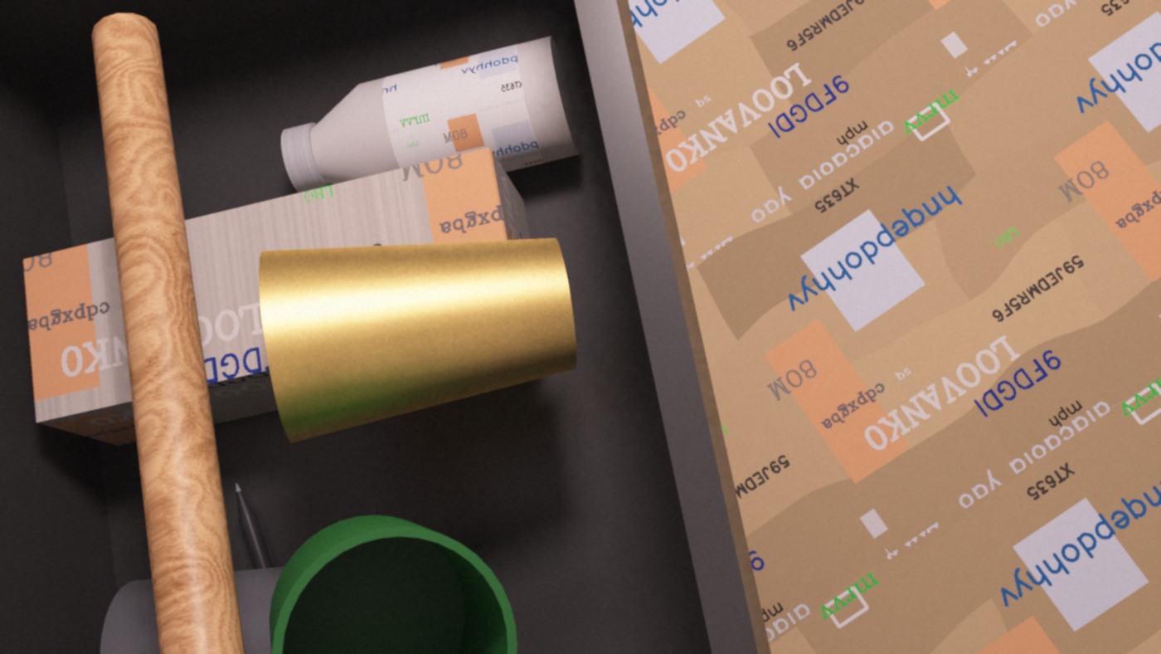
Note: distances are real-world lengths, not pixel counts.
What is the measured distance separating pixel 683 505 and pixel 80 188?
0.38 metres

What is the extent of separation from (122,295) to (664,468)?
24.1 cm

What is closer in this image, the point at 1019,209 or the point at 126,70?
the point at 126,70

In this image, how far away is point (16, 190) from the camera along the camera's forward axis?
23.44 inches

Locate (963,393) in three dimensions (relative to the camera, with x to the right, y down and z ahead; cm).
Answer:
(16.5, 2.9, 56.7)

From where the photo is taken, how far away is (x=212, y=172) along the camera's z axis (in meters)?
0.63

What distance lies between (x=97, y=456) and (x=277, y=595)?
0.685ft

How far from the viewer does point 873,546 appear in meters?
0.56

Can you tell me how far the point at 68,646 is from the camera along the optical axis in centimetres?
55.5

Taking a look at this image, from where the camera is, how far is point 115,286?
55.4 centimetres

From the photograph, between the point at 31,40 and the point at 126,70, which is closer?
the point at 126,70

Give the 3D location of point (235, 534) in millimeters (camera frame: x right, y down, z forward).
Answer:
(-158, 95, 602)

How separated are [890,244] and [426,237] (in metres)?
0.20

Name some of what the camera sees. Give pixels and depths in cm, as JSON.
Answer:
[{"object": "cup", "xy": [409, 326], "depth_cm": 46.2}]

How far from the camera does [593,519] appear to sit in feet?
1.90

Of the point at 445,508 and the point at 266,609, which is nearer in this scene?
the point at 266,609

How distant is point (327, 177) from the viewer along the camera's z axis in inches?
23.15

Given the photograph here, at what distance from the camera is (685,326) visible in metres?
0.42
